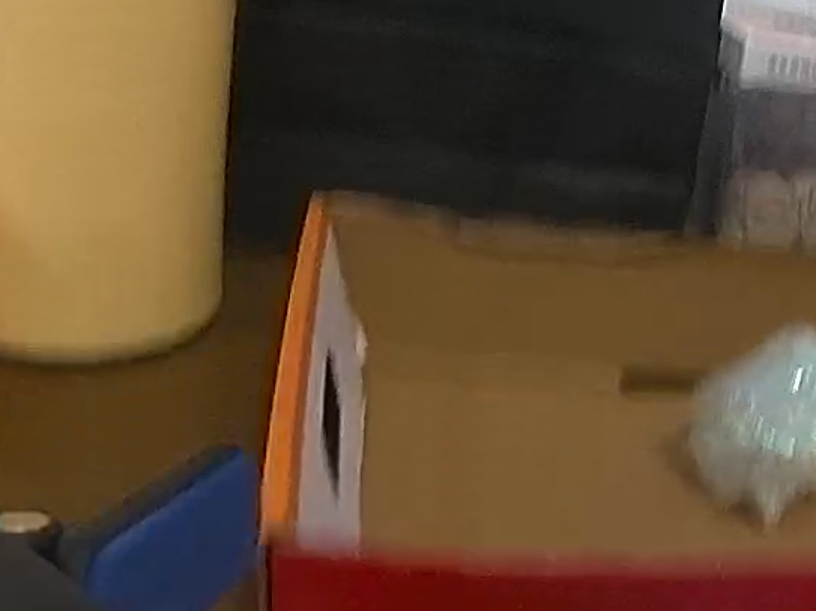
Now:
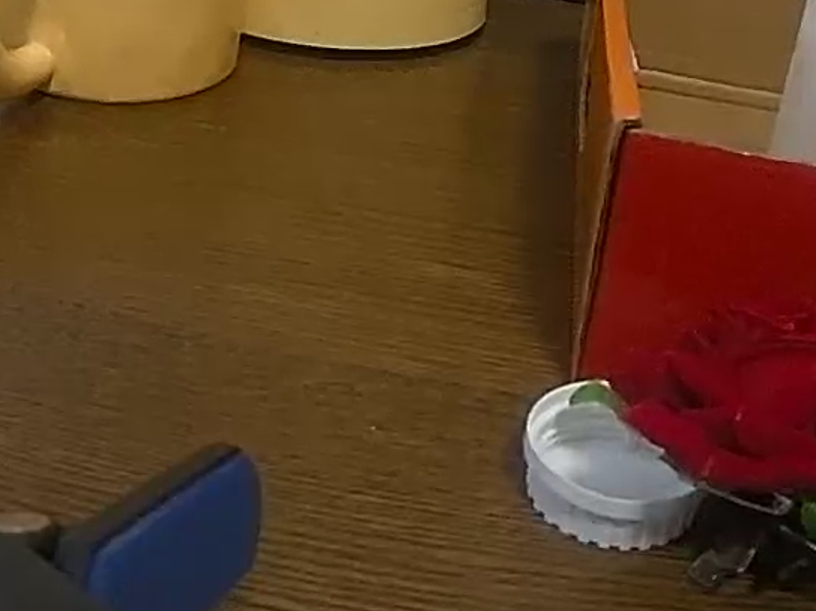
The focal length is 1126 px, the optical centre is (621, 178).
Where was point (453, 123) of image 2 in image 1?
[177, 438]
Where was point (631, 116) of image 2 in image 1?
[282, 528]
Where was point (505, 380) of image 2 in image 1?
out of view
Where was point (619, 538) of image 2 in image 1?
out of view
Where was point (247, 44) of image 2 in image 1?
out of view
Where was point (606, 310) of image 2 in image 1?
out of view
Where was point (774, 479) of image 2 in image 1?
out of view
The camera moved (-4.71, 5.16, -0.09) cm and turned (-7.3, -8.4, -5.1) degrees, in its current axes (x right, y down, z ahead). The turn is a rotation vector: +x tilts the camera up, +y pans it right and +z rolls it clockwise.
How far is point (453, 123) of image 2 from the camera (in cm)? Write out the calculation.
Match in image 1: (177, 438)
Lens distortion: too large to triangulate
Depth by eye ≈ 40.5 cm
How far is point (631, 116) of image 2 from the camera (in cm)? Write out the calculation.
Match in image 1: (282, 528)
Lens distortion: too large to triangulate
Depth by eye ≈ 24.7 cm
